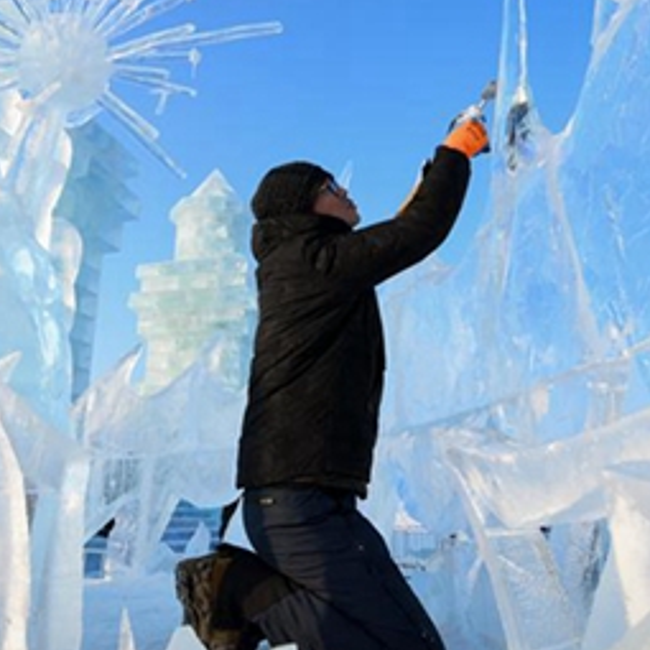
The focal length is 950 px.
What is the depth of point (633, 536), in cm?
160.0
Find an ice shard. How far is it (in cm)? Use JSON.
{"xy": [34, 572], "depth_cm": 202.2}
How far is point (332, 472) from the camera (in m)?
2.381
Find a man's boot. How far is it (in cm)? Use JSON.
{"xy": [220, 613], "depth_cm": 243.3}
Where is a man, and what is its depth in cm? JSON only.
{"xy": [325, 439], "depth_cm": 240.9}
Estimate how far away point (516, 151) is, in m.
3.354
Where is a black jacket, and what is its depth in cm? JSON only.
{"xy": [330, 335], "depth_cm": 250.1}
